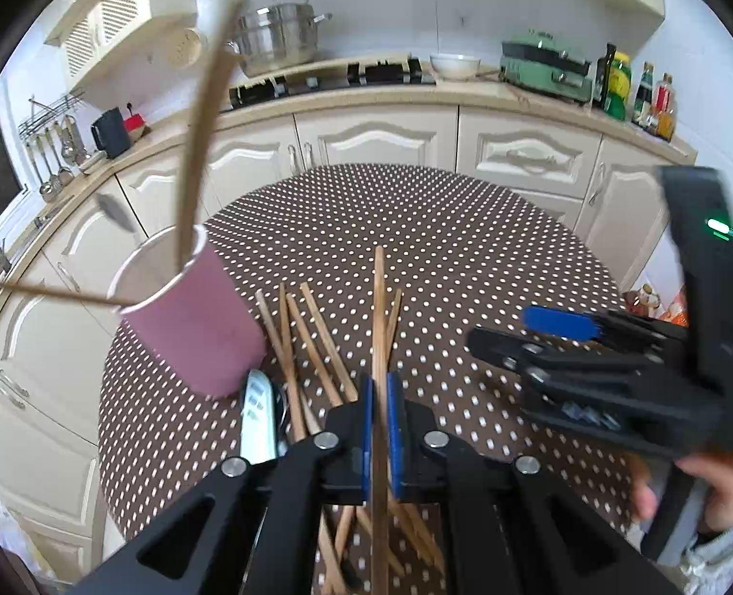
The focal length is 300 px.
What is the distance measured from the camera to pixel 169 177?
759 millimetres

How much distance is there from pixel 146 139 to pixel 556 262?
1.383 metres

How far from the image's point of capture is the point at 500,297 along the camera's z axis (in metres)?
0.228

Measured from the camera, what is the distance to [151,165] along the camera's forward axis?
721 mm

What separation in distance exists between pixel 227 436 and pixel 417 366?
0.463 feet

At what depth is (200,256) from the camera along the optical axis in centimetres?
13.3

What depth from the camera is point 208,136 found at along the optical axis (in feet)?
0.282

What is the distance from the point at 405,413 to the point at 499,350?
2.93 inches

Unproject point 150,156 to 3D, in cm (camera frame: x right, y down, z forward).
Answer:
(-71.1, -46.5, 69.6)

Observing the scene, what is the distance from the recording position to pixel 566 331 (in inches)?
6.48

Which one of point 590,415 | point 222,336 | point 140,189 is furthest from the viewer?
point 140,189

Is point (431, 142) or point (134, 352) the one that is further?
point (431, 142)

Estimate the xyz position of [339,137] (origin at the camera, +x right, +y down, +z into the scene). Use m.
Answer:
(-0.068, -0.395, 0.656)

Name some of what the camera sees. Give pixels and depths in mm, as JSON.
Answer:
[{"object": "pink cup", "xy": [196, 332], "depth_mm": 147}, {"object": "dotted brown tablecloth", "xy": [446, 254], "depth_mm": 268}]

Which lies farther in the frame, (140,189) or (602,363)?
(140,189)

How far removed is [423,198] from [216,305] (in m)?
0.271

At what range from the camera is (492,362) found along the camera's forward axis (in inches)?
5.70

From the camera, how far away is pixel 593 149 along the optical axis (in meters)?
0.535
